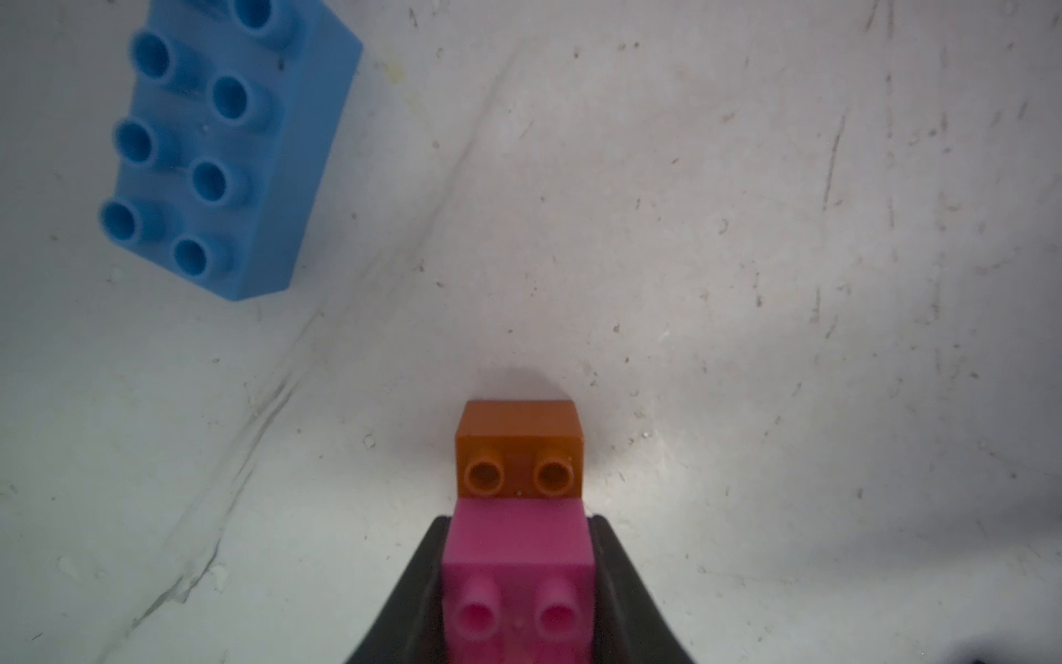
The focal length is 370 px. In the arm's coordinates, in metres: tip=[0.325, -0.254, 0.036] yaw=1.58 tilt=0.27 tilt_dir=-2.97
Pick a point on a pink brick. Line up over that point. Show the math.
Pink brick: pixel (518, 554)
Where the gripper would land: (524, 538)
Gap right in the image ≈ 0.000 m
Gap up in the image ≈ 0.010 m, after correcting for the viewing angle (in raw pixels, the point is below the landing spot)
Image right, in the arm's axes = (cos(yaw), sin(yaw)) = (cos(1.58), sin(1.58)) = (-0.009, 1.000)
Image up, in the arm's axes = (-sin(yaw), cos(yaw)) = (-1.000, -0.009)
Move = gap right × image right + gap up × image up = 0.000 × (-0.009, 1.000) + 0.010 × (-1.000, -0.009) = (-0.010, 0.000) m
Goal = tip + move = (0.325, -0.254) + (-0.010, 0.000) = (0.315, -0.254) m
Distance to move = √((-0.010)² + 0.000²) = 0.010 m
Lined up already (within 0.02 m)? 0.010 < 0.02, so yes
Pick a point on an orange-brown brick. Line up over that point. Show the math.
Orange-brown brick: pixel (520, 454)
Where the gripper would land: (524, 538)
Gap right in the image ≈ -0.001 m
Gap up in the image ≈ 0.022 m
Image right, in the arm's axes = (cos(yaw), sin(yaw)) = (cos(1.58), sin(1.58)) = (-0.009, 1.000)
Image up, in the arm's axes = (-sin(yaw), cos(yaw)) = (-1.000, -0.009)
Move = gap right × image right + gap up × image up = -0.001 × (-0.009, 1.000) + 0.022 × (-1.000, -0.009) = (-0.022, -0.001) m
Goal = tip + move = (0.325, -0.254) + (-0.022, -0.001) = (0.303, -0.255) m
Distance to move = √((-0.022)² + (-0.001)²) = 0.022 m
Lined up already (within 0.02 m)? 0.022 ≥ 0.02, so no
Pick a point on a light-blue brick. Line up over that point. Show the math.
Light-blue brick: pixel (224, 149)
Where the gripper would land: (524, 538)
Gap right in the image ≈ -0.062 m
Gap up in the image ≈ 0.088 m
Image right, in the arm's axes = (cos(yaw), sin(yaw)) = (cos(1.58), sin(1.58)) = (-0.009, 1.000)
Image up, in the arm's axes = (-sin(yaw), cos(yaw)) = (-1.000, -0.009)
Move = gap right × image right + gap up × image up = -0.062 × (-0.009, 1.000) + 0.088 × (-1.000, -0.009) = (-0.087, -0.063) m
Goal = tip + move = (0.325, -0.254) + (-0.087, -0.063) = (0.238, -0.317) m
Distance to move = √((-0.087)² + (-0.063)²) = 0.107 m
Lined up already (within 0.02 m)? 0.107 ≥ 0.02, so no
